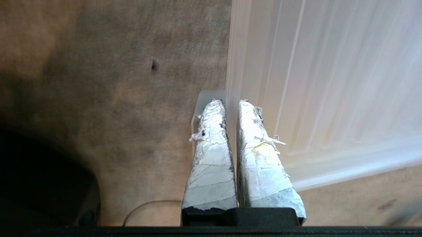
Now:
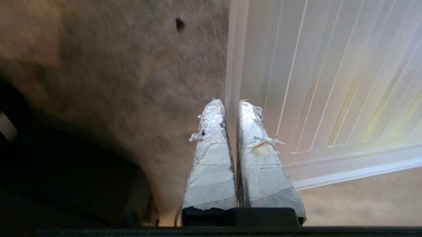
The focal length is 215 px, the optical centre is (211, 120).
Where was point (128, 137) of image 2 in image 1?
[88, 145]
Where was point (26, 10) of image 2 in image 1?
[24, 31]
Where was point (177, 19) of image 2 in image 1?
[153, 59]
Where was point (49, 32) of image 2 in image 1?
[40, 50]
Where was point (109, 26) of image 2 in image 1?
[97, 55]
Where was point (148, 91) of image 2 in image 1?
[118, 108]
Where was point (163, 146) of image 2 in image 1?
[120, 156]
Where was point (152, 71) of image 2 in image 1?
[125, 93]
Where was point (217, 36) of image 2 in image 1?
[181, 76]
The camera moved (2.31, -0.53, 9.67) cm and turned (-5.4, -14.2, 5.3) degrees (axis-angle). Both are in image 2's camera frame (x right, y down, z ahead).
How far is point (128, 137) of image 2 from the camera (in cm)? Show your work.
In image 1: (88, 145)
Lens distortion: small
Without the rotation = (88, 145) rotated by (5.4, 14.2, -5.3) degrees = (153, 131)
Shift in x = 153 − 128 = 25 px
Pixels from centre = 153 − 211 = -58 px
Depth = (focal length × move right − pixels from centre × move ahead) ÷ shift = (215 × 2.31 − (-58) × 9.67) ÷ 25 = (496.65 − (-560.86)) ÷ 25 = 1057.51 ÷ 25 = 42.3 cm
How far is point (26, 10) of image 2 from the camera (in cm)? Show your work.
In image 1: (24, 31)
Lens distortion: small
Without the rotation = (24, 31) rotated by (5.4, 14.2, -5.3) degrees = (91, 37)
Shift in x = 91 − 26 = 65 px
Pixels from centre = 91 − 211 = -120 px
Depth = (focal length × move right − pixels from centre × move ahead) ÷ shift = (215 × 2.31 − (-120) × 9.67) ÷ 65 = (496.65 − (-1160.4)) ÷ 65 = 1657.05 ÷ 65 = 25.5 cm
